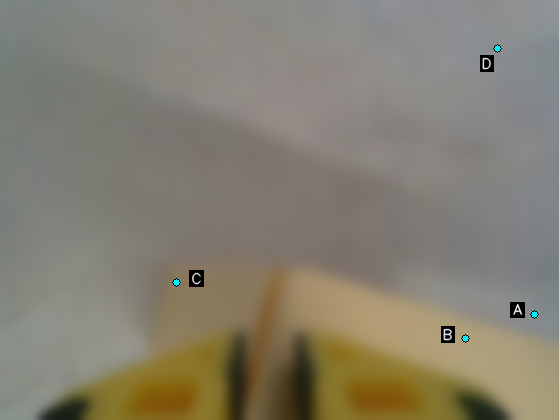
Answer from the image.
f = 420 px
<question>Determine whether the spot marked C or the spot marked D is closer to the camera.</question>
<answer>the spot marked C</answer>
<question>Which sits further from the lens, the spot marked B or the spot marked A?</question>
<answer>the spot marked A</answer>
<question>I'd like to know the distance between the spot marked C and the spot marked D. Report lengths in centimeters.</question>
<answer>35.1 centimeters</answer>
